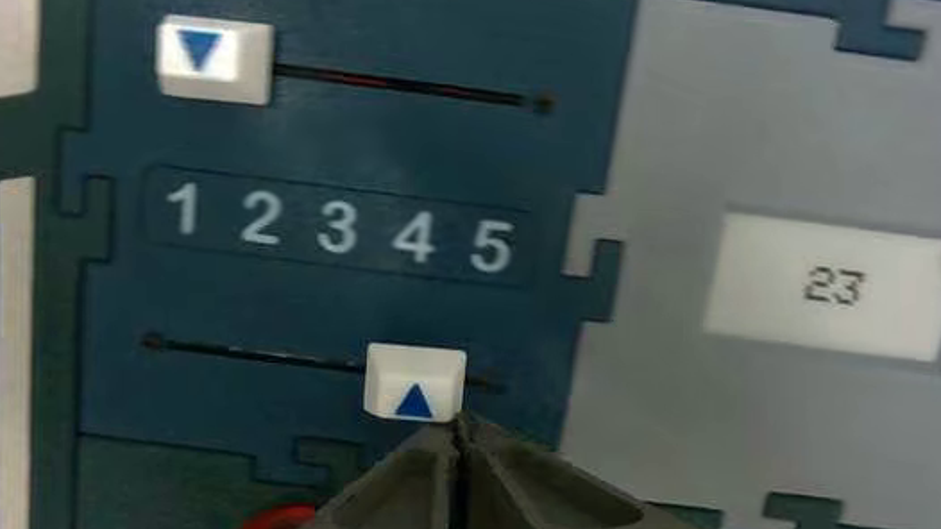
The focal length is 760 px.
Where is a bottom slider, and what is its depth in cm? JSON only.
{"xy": [417, 379], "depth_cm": 13.9}
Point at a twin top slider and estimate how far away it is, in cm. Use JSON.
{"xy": [215, 58], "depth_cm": 12.7}
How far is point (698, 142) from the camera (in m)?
0.14
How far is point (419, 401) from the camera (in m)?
0.14
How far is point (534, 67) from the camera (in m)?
0.14
